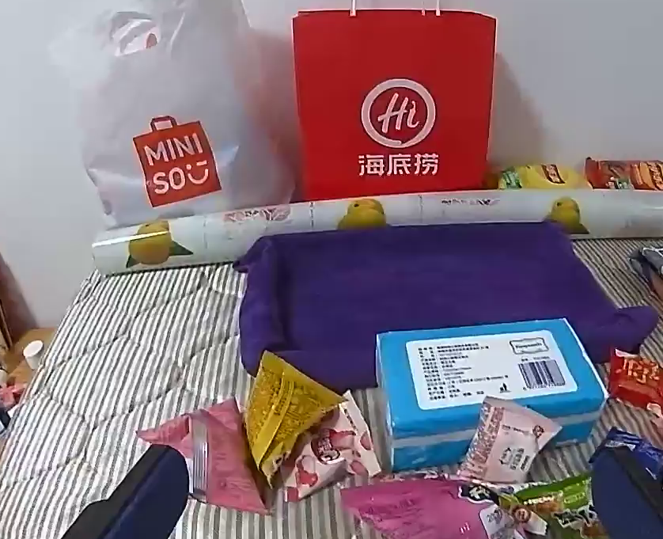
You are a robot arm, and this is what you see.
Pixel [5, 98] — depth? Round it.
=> Roughly 0.59 metres from the viewpoint.
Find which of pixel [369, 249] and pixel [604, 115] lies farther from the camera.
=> It would be pixel [604, 115].
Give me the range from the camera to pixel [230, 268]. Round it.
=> Roughly 0.57 metres.
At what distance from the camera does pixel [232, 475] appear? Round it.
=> 0.30 metres, roughly.
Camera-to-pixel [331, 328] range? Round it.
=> Around 0.46 metres.
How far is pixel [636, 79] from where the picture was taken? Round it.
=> It's roughly 0.63 metres from the lens.
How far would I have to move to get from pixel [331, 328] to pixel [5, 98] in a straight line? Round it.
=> ~0.62 metres
